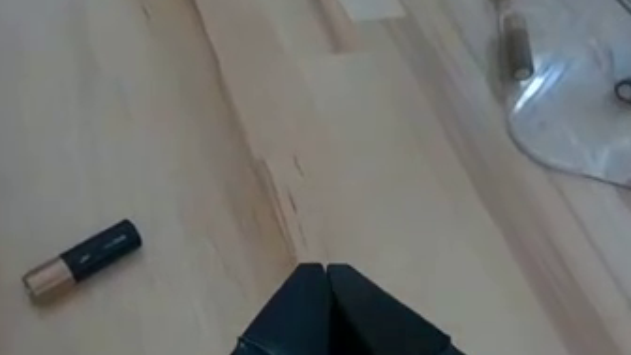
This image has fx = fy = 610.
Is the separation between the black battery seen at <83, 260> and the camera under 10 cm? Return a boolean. false
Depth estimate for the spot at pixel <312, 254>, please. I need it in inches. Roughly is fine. Maybe 11 in.
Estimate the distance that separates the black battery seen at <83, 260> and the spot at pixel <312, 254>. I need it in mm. Around 102 mm, point to point.
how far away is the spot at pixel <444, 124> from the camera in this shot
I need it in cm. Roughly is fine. 35 cm or so.
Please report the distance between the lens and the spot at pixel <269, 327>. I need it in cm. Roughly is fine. Maybe 8 cm.
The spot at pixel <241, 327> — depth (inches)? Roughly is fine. Its depth is about 10 in.
